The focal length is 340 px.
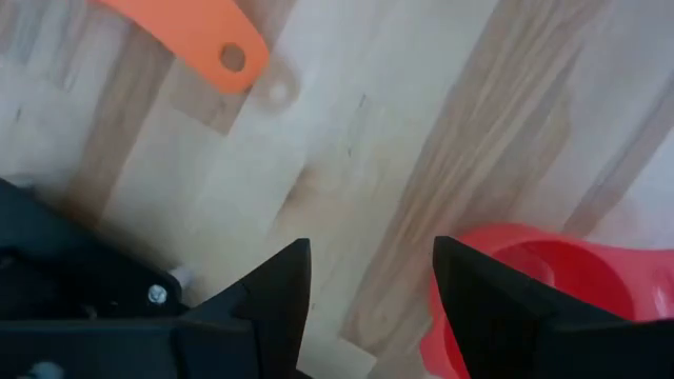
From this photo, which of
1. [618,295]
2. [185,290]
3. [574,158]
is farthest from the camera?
[185,290]

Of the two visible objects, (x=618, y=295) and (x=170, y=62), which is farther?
(x=170, y=62)

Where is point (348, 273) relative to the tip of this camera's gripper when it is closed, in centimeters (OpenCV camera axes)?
(-0.6, 2.3, 6.8)

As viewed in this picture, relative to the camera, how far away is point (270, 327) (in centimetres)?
6.5

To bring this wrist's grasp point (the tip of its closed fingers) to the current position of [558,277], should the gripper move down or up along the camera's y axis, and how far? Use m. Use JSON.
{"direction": "down", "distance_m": 0.022}

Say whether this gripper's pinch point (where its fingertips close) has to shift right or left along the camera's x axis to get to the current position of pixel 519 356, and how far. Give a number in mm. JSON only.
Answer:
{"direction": "right", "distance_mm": 24}

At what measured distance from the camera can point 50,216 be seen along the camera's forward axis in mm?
160

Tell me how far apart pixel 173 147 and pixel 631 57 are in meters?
0.216

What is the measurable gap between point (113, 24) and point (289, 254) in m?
0.150

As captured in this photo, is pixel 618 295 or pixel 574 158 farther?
pixel 574 158

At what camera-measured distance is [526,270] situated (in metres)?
0.166

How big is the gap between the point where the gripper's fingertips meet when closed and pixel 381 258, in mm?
68

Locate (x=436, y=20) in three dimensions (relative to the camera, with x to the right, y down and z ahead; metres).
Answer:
(0.043, -0.077, 0.150)

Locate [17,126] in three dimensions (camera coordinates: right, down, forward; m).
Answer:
(-0.166, -0.034, 0.173)

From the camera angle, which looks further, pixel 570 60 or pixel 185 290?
pixel 185 290

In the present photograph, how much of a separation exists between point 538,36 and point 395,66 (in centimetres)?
6.4

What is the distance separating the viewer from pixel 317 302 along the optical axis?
0.183 m

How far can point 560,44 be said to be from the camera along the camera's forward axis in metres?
0.149

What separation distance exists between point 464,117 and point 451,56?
2.8 centimetres

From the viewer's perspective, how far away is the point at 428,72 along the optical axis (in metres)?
0.155

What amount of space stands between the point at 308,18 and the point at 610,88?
139mm

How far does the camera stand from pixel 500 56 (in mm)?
151

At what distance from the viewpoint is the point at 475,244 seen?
0.487 feet

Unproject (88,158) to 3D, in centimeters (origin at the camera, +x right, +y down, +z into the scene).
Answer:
(-13.0, -1.8, 17.4)

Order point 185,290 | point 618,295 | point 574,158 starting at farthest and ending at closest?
1. point 185,290
2. point 574,158
3. point 618,295

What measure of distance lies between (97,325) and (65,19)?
0.190 meters

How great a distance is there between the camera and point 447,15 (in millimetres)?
150
